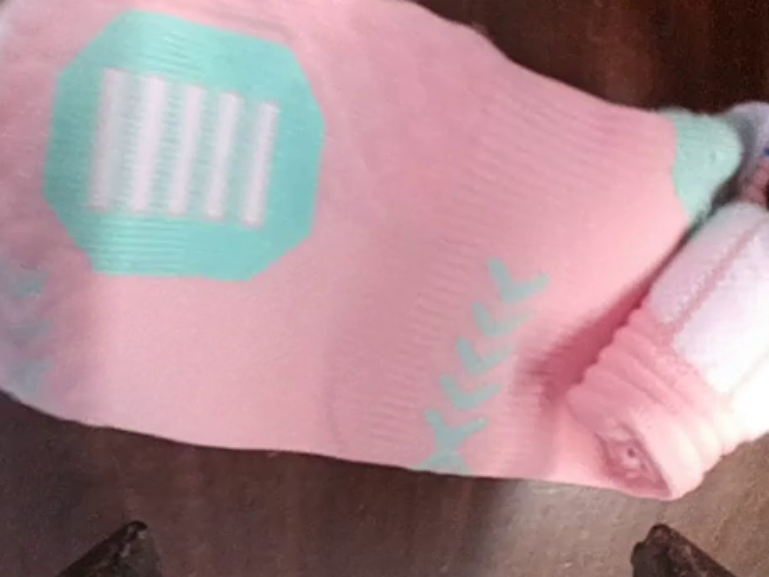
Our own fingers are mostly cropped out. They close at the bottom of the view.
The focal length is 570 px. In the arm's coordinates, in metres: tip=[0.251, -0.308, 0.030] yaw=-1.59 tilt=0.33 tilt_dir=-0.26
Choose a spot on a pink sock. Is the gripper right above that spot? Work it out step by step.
Pink sock: pixel (251, 206)
Where the gripper would land: (388, 496)
Gap right in the picture ≈ -0.027 m
Gap up in the picture ≈ 0.063 m
Picture right, in the arm's axes = (cos(yaw), sin(yaw)) = (cos(-1.59), sin(-1.59)) = (-0.019, -1.000)
Picture up, in the arm's axes = (-sin(yaw), cos(yaw)) = (1.000, -0.019)
Move = gap right * picture right + gap up * picture up = -0.027 * (-0.019, -1.000) + 0.063 * (1.000, -0.019) = (0.064, 0.026) m
Target = tip + move = (0.251, -0.308) + (0.064, 0.026) = (0.315, -0.282) m
Length of the move = sqrt(0.064^2 + 0.026^2) = 0.069 m
Lined up (within 0.02 m)? 0.069 >= 0.02, so no
